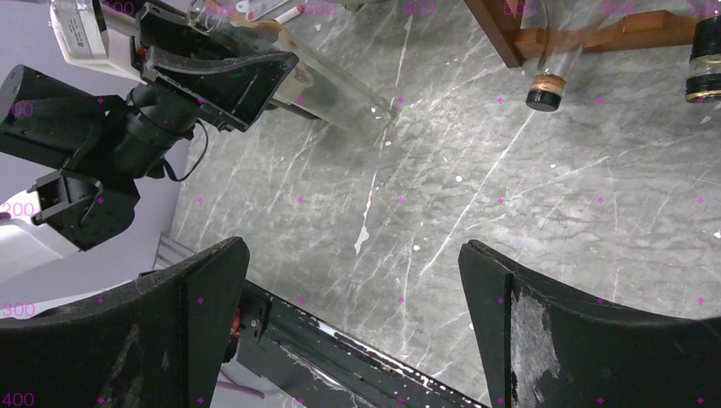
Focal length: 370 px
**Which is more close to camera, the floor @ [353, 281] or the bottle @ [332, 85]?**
the bottle

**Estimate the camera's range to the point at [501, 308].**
103 millimeters

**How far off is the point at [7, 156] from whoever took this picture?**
580 millimeters

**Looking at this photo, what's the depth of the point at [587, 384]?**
63 millimeters

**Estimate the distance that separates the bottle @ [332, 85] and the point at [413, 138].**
119 millimeters

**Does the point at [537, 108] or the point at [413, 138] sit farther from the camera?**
the point at [413, 138]

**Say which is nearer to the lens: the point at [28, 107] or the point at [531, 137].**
the point at [28, 107]

